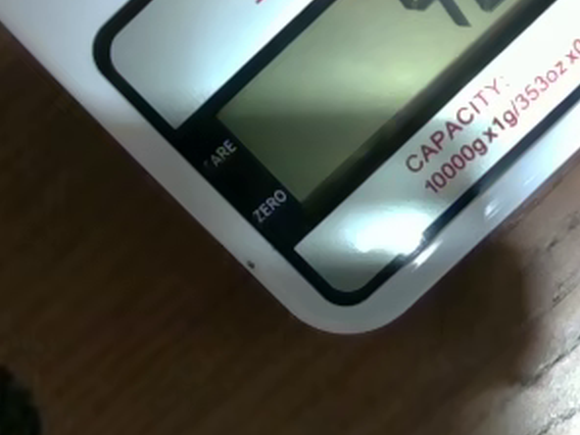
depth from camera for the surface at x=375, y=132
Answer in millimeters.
95

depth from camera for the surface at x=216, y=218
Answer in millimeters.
97

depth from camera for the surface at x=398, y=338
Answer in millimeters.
117

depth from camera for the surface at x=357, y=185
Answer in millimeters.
97

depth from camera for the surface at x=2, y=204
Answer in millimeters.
118

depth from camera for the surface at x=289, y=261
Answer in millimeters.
98

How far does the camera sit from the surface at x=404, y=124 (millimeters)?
95

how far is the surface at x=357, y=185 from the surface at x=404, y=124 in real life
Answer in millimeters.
12

